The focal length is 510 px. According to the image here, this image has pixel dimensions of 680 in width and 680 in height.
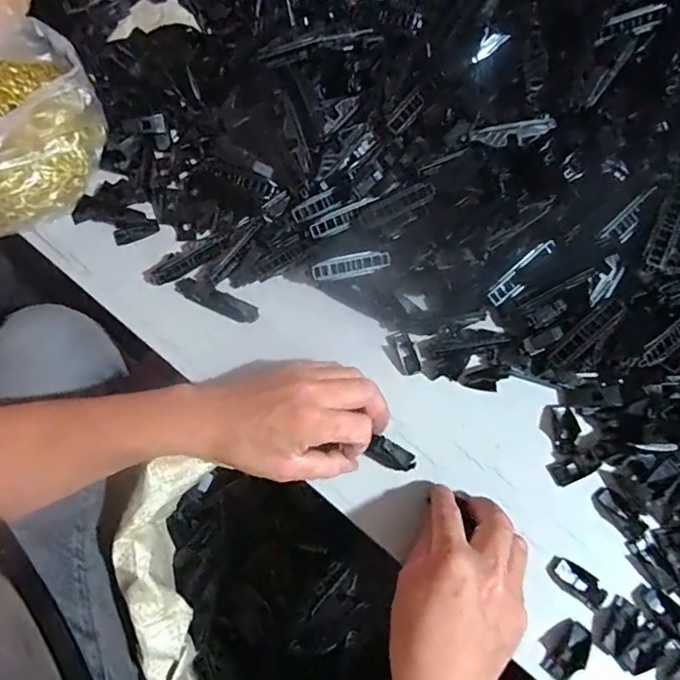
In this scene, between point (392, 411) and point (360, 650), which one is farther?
point (360, 650)

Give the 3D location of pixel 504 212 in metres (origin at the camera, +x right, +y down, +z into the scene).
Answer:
(0.148, -0.114, 0.462)

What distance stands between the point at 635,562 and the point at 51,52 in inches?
27.10

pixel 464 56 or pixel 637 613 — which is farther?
pixel 464 56

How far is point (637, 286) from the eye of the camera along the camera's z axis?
44.3 cm

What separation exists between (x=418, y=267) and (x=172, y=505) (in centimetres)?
33.5

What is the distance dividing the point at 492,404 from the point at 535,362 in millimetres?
53

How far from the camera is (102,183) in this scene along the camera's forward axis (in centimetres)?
52.1

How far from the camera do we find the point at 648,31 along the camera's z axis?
45.0 centimetres

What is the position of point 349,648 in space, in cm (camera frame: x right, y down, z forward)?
(1.0, 30.6, 51.1)

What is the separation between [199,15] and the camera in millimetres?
573

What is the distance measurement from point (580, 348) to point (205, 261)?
350 millimetres

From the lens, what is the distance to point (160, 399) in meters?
0.40

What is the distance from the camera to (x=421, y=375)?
46.8 cm

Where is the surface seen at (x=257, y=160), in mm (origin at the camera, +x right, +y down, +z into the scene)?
(-83, -182, 519)

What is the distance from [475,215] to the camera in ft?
1.54

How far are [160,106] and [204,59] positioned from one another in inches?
2.74

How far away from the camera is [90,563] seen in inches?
19.00

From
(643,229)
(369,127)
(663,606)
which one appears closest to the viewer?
(663,606)

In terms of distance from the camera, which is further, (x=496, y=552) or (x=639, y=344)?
(x=639, y=344)

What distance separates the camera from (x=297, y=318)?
19.72 inches

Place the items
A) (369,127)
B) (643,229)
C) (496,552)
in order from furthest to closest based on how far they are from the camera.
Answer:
(369,127)
(643,229)
(496,552)

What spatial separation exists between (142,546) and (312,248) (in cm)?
31.7
